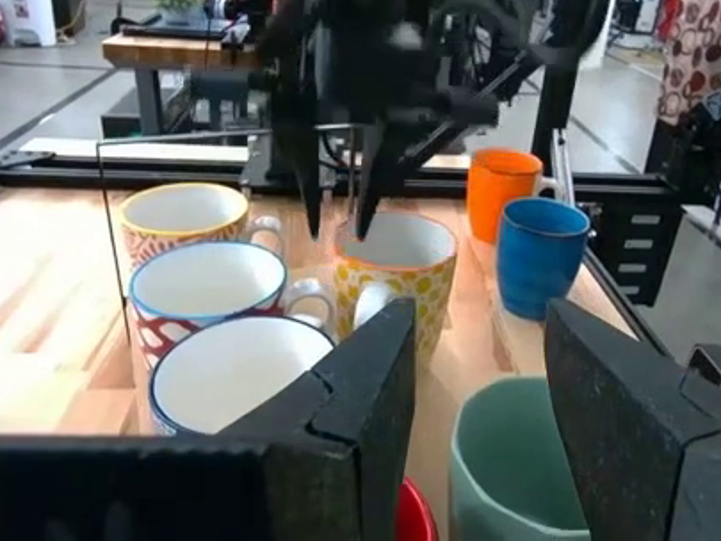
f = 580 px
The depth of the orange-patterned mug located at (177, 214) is 403 mm.
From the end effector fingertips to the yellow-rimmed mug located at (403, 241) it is 368 mm.
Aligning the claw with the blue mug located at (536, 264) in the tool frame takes 84 mm to the right and 166 mm down.
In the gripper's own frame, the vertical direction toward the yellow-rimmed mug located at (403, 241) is down.
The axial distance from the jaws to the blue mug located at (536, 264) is 408 mm.
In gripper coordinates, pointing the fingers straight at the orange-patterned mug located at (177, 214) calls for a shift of 193 mm to the left and 75 mm down.
